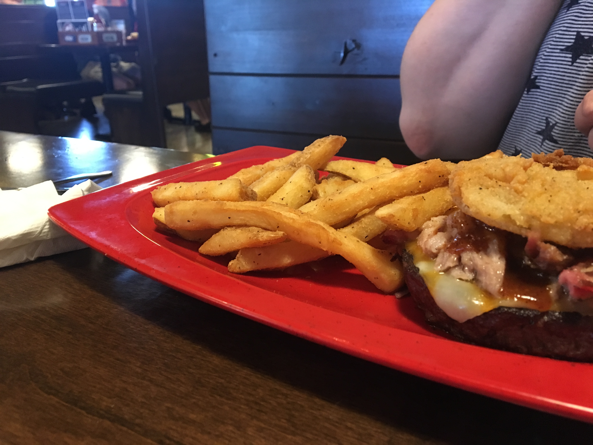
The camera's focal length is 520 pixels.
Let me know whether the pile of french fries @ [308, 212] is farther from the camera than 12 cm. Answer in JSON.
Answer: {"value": true}
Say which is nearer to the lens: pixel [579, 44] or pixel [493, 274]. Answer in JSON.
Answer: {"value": "pixel [493, 274]"}
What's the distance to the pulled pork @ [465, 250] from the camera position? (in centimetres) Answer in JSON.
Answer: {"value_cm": 20.5}
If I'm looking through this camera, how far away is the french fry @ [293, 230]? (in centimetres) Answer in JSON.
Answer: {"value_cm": 22.1}
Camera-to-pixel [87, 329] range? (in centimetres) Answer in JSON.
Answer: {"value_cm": 21.8}
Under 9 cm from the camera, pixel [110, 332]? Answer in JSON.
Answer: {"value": false}
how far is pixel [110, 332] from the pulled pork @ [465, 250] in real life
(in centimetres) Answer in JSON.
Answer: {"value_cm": 14.8}
